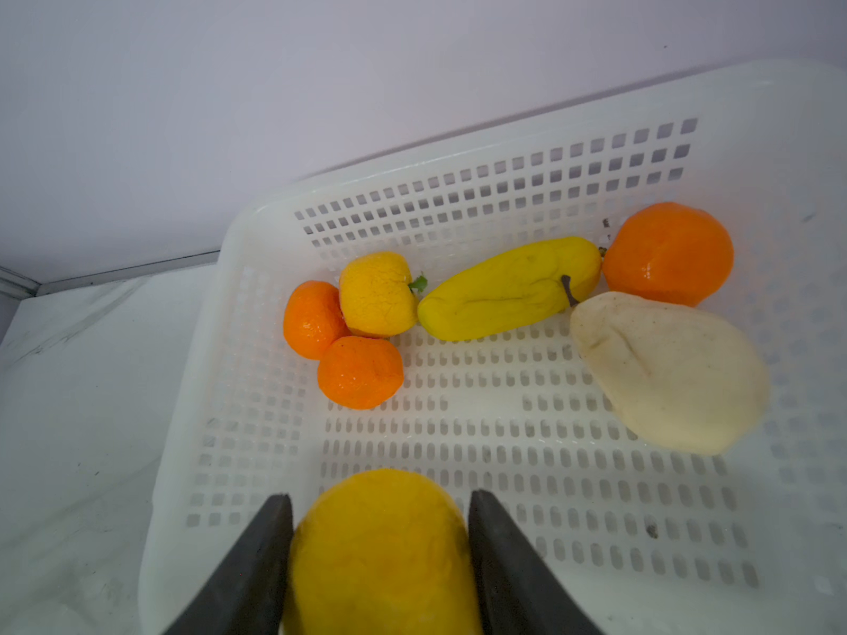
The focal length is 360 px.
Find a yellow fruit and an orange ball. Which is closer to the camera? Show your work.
Yellow fruit: at (381, 576), depth: about 7.3 cm
Orange ball: at (667, 261), depth: about 19.7 cm
Compare the depths: 7.3 < 19.7
Answer: yellow fruit
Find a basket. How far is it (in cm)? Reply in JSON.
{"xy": [745, 541], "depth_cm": 18.3}
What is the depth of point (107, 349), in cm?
45.5
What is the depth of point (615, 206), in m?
0.228
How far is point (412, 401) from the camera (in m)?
0.274
